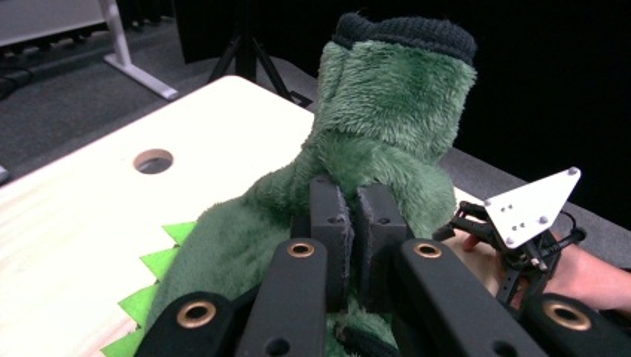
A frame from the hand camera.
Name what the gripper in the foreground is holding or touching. A fuzzy green fabric item
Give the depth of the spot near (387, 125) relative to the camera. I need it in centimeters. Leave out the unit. 9.9
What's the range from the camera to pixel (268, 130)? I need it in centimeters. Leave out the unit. 52.0
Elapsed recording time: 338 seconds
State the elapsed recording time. 338 seconds
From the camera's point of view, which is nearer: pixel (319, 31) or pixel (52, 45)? pixel (319, 31)
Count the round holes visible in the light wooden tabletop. One
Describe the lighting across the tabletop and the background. The tabletop is brightly lit, while the background is dark.
